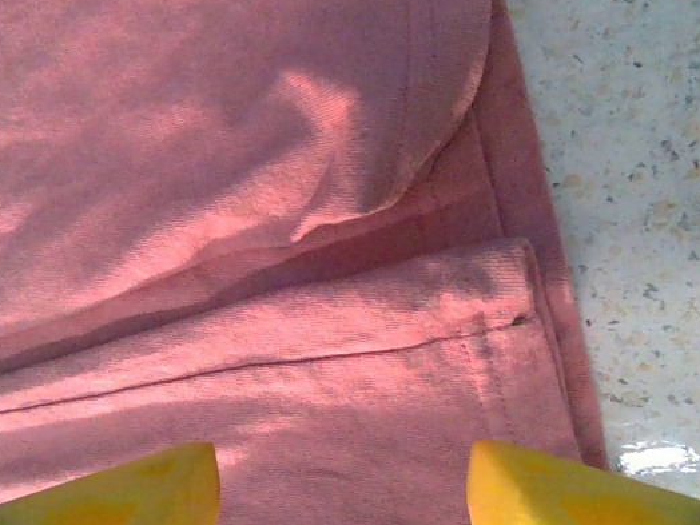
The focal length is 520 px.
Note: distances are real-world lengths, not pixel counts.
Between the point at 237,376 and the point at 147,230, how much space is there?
2.03 inches

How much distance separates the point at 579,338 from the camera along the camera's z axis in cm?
13.6

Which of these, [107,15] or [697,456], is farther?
[107,15]

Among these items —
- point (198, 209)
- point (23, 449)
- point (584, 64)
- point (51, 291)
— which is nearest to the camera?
point (584, 64)

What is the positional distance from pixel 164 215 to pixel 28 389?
90mm

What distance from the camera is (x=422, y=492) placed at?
0.15m

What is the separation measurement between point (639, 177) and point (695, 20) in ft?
0.12

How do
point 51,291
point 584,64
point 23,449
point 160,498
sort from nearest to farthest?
point 160,498, point 584,64, point 51,291, point 23,449

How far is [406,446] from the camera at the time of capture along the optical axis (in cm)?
15.2

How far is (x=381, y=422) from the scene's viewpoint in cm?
15.3

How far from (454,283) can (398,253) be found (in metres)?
0.03

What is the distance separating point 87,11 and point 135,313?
0.10 meters

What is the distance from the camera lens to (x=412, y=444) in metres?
0.15

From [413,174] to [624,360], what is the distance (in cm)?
7.2

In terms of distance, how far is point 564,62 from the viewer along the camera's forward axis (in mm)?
128

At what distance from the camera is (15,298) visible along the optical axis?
176mm

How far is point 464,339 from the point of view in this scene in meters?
0.14

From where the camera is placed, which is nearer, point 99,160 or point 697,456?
point 697,456

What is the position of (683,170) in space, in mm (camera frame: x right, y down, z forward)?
(78, -22, 124)

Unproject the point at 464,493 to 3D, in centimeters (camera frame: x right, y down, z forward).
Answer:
(3.3, 6.6, 14.9)

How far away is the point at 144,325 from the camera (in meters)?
0.17

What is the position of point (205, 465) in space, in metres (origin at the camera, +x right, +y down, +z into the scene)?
(-0.024, 0.034, 0.085)

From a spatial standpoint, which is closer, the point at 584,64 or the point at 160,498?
the point at 160,498
